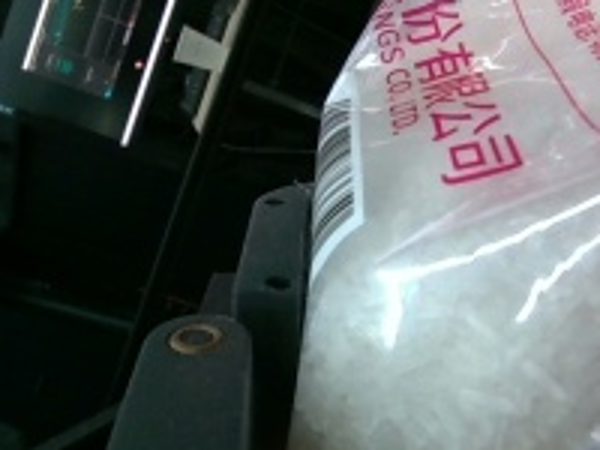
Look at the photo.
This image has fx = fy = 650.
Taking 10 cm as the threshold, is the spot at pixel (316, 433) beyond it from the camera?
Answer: nope
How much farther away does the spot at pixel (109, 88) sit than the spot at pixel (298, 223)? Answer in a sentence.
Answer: Relative to the spot at pixel (298, 223), the spot at pixel (109, 88) is further back by 139 cm.
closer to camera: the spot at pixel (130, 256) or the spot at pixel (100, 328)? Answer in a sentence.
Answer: The spot at pixel (130, 256) and the spot at pixel (100, 328) differ in depth, and the closer of them is the spot at pixel (100, 328).
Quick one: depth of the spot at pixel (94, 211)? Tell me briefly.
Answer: The spot at pixel (94, 211) sits 165 cm from the camera.
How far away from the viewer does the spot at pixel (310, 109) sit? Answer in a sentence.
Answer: Relative to the camera, the spot at pixel (310, 109) sits at a depth of 166 cm.
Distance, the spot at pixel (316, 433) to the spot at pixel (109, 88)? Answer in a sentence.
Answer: In the real scene, the spot at pixel (316, 433) and the spot at pixel (109, 88) are separated by 152 cm, point to point.
